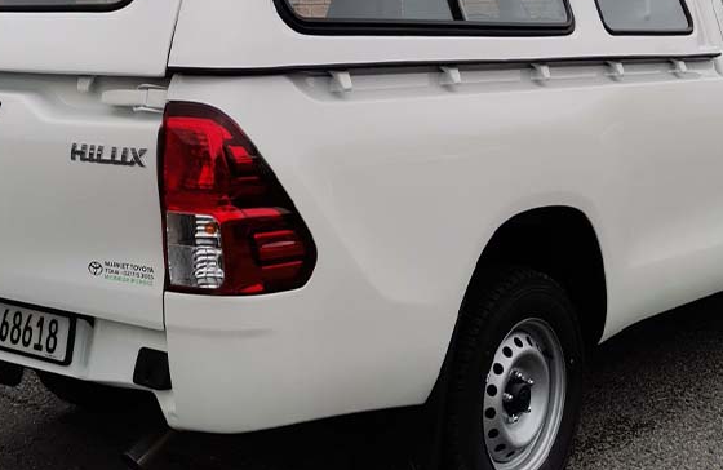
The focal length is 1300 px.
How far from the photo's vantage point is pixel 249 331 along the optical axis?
303 centimetres

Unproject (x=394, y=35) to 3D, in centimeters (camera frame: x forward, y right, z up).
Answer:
(342, 9, 53)

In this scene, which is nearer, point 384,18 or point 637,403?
point 384,18

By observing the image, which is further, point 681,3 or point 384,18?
point 681,3

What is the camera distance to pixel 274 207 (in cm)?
304

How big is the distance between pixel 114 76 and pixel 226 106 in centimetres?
35

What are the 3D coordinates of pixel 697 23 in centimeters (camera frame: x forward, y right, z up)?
(481, 124, 78)

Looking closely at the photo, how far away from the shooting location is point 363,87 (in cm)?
330

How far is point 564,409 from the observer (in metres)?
4.04

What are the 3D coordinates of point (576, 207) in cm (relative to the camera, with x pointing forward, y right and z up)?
(392, 65, 8)

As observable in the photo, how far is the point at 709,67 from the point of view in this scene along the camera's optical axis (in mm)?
4763

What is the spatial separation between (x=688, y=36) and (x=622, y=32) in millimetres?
486

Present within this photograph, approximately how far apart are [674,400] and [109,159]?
2756mm

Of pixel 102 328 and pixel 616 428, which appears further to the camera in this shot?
pixel 616 428

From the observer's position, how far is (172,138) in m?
2.99

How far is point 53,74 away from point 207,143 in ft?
1.80

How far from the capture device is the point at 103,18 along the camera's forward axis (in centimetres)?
321

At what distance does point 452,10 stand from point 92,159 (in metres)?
1.16

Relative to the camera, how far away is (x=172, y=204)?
3012 mm

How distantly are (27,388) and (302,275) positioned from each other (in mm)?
2516

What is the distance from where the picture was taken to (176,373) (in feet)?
10.1
